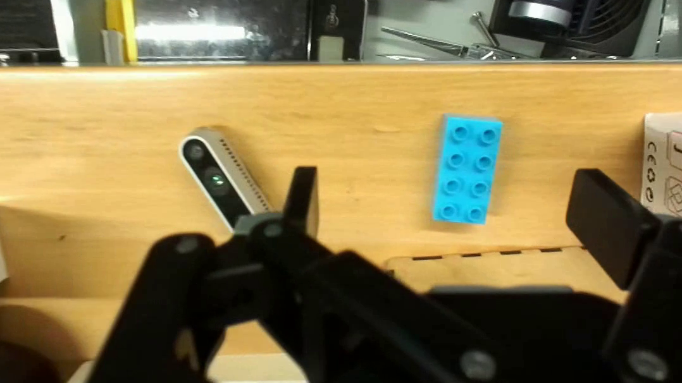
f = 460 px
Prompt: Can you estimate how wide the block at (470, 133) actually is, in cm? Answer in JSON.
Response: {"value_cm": 3.6}

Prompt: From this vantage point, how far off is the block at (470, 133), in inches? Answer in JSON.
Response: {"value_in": 11.6}

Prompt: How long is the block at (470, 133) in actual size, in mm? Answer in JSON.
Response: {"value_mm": 71}

